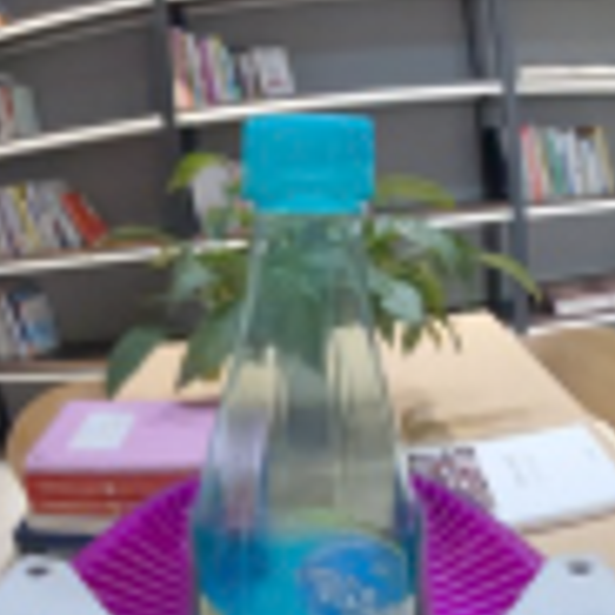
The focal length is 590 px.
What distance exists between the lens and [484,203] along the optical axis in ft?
6.37

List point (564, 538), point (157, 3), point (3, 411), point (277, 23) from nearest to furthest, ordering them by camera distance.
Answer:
1. point (564, 538)
2. point (157, 3)
3. point (277, 23)
4. point (3, 411)

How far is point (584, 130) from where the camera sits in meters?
1.91

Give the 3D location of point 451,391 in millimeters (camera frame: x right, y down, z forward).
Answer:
(202, 120, 803)

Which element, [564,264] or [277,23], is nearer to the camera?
[277,23]

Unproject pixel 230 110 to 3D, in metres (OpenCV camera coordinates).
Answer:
(-0.238, -0.607, 1.726)

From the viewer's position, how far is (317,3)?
1868 mm

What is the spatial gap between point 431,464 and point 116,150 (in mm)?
1792

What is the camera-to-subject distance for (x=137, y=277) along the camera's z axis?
2147mm

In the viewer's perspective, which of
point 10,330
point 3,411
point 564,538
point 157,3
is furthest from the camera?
point 3,411

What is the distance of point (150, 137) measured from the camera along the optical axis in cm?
199.1

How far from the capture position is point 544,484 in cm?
52.6

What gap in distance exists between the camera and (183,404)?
0.58m

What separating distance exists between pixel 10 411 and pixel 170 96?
1.62 m

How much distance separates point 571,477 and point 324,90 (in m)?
1.72

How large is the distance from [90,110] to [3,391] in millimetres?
1305

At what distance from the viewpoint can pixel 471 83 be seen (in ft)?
5.54

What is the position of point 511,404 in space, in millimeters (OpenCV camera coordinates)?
(270, 133, 739)

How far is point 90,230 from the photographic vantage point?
6.427ft

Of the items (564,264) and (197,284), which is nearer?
(197,284)

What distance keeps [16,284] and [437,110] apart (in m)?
1.78

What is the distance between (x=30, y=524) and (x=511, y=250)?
1664mm

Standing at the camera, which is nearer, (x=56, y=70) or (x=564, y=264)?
(x=56, y=70)
